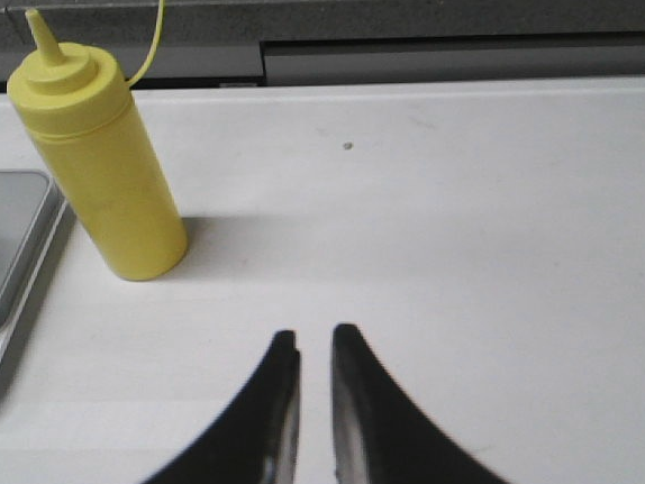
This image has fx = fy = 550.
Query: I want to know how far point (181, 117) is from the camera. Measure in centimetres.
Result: 53.1 cm
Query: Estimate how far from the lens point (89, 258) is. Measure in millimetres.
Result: 427 mm
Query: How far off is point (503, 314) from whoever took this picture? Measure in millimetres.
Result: 385 mm
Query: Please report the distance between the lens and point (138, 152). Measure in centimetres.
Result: 33.0 cm
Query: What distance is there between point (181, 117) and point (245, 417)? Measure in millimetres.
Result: 490 mm
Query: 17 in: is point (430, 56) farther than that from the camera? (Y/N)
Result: Y
